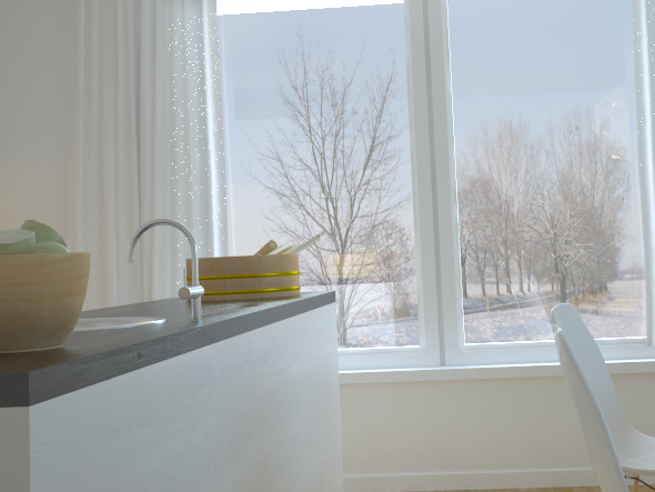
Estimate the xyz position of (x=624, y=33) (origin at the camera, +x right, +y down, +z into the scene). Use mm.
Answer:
(1398, -997, 4483)

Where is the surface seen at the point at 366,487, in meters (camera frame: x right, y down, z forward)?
(0.18, 1.09, 4.56)

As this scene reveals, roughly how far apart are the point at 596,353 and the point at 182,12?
2.66m

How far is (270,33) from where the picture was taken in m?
4.75

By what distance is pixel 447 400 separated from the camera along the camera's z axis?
14.8 ft

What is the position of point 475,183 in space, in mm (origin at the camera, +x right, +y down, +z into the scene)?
(699, -292, 4590)

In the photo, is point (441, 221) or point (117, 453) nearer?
point (117, 453)

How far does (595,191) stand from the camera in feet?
14.8

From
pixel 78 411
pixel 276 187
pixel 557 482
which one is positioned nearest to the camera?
pixel 78 411

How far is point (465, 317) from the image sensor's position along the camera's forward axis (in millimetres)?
4595

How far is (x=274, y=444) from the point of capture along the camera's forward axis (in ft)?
8.13

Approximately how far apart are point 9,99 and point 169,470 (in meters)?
3.59

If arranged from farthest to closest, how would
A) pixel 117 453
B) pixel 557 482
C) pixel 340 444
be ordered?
1. pixel 557 482
2. pixel 340 444
3. pixel 117 453

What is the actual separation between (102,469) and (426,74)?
3.53m

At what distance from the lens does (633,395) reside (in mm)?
4385

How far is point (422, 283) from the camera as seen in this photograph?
461 cm

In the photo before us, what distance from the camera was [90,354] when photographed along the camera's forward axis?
1.38 m

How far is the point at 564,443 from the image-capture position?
14.5 feet

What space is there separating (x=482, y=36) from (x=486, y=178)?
0.68 metres

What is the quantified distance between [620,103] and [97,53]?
2493 mm

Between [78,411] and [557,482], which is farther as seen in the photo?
[557,482]

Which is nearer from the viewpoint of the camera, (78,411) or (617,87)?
(78,411)

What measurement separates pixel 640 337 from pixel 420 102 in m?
1.49
